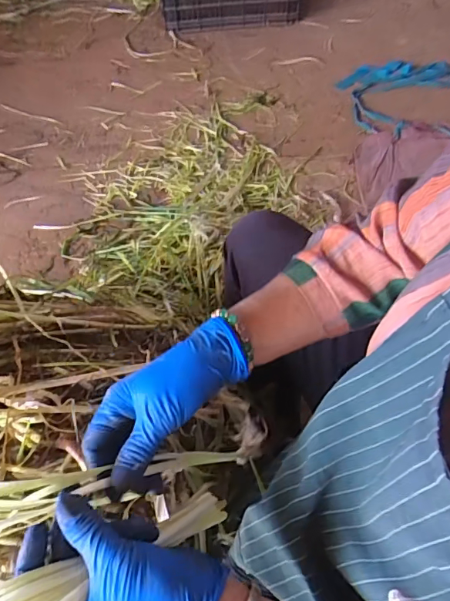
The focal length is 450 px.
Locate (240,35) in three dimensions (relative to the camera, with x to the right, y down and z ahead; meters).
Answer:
(0.056, -0.944, 1.591)

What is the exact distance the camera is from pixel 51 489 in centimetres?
29.3

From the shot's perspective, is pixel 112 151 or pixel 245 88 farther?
pixel 245 88

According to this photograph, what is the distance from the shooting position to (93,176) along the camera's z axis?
1.19m

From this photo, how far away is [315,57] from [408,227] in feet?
4.58

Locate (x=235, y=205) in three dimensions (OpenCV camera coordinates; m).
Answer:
(0.025, -0.233, 1.098)

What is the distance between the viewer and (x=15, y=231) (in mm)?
1078

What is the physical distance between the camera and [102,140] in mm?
1280

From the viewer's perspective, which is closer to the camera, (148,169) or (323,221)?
(323,221)

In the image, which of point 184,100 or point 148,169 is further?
point 184,100

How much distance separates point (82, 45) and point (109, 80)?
289mm

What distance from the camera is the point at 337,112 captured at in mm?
1314

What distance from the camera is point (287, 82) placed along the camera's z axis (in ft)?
4.63

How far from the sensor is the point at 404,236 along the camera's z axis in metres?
0.36

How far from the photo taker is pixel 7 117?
1.33 metres

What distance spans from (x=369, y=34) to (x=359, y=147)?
63.9 cm

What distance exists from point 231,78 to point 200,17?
1.123 feet

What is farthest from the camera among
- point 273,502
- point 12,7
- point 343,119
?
point 12,7

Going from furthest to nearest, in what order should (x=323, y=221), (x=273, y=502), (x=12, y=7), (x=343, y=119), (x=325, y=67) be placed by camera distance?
1. (x=12, y=7)
2. (x=325, y=67)
3. (x=343, y=119)
4. (x=323, y=221)
5. (x=273, y=502)

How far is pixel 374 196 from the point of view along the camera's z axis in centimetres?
111.4

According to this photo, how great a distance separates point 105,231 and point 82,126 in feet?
1.40

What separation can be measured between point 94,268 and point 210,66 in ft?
2.89

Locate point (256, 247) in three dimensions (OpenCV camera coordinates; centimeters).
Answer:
(4.1, -6.9, 58.2)
